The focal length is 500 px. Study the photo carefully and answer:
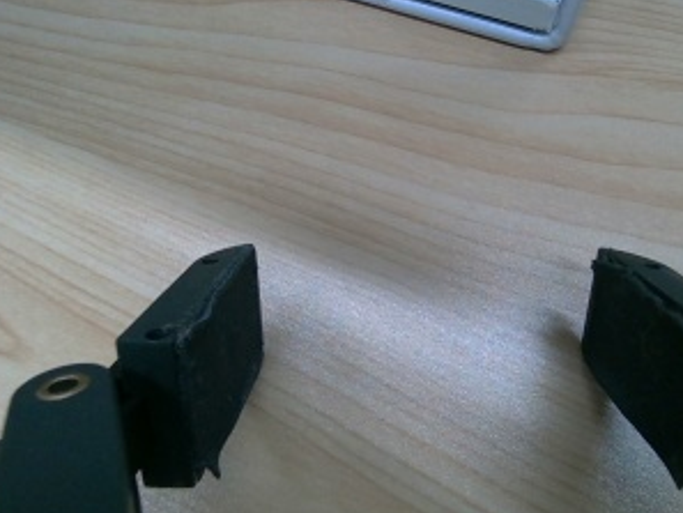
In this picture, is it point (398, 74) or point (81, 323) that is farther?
point (398, 74)

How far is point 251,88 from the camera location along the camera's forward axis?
144mm

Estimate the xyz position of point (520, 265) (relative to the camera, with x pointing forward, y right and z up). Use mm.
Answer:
(111, 41, -2)

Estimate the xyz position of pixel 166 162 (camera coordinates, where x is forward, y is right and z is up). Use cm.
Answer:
(13.2, -4.4, 2.4)

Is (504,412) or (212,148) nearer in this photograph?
(504,412)

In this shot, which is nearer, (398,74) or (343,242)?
(343,242)

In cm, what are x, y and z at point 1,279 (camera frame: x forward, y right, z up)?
(11.8, -7.6, -0.5)

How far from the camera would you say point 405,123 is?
134 millimetres

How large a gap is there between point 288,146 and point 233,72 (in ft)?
0.108

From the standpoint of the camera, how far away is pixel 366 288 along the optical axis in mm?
111

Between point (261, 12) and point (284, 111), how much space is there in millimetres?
44

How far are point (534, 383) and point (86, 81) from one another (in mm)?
144

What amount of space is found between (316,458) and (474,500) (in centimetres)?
3.0

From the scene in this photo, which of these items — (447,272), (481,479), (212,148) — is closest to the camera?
(481,479)

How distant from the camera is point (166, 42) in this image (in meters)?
0.155

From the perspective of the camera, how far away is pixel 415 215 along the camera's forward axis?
119mm

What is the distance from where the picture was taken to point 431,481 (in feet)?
0.296

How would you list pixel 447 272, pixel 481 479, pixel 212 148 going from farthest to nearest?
pixel 212 148, pixel 447 272, pixel 481 479

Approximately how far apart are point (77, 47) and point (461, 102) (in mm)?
115

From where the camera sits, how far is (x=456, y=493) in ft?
0.292

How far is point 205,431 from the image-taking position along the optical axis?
0.069 m

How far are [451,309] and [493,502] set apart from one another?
0.039 metres

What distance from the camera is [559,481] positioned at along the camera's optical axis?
8.8 cm
